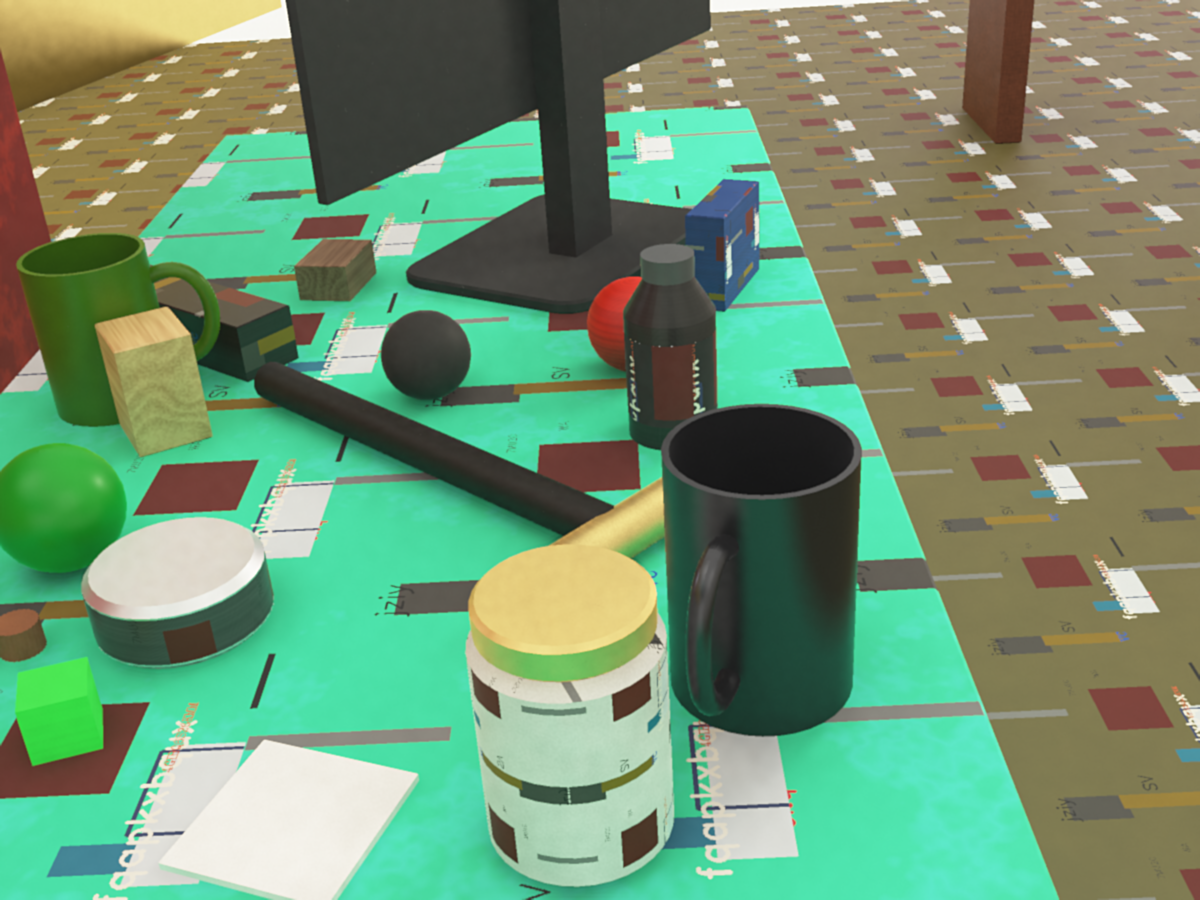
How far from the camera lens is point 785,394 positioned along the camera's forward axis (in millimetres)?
839

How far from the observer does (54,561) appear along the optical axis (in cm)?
67.9

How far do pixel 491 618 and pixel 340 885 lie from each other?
0.125 m

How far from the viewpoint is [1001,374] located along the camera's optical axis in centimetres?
223.8

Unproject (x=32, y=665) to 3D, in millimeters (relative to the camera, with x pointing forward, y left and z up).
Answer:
(636, 266, -101)

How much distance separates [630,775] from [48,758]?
265mm

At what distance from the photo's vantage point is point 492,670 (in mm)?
461

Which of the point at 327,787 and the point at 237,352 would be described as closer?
the point at 327,787

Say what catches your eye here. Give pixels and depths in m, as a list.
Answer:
- hammer (472, 466): 0.735 m
- block (154, 380): 0.799 m

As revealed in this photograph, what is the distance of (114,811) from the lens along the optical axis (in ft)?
1.790

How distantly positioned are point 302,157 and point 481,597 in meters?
1.000

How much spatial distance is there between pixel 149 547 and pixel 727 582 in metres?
0.296

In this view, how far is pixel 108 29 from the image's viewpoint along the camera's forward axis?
463.8cm

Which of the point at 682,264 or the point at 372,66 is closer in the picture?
the point at 682,264

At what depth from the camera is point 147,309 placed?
0.847 metres

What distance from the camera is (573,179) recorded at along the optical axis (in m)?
1.018

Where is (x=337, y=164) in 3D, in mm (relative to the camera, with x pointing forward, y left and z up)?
(830, 161, 175)

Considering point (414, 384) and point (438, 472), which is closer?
point (438, 472)
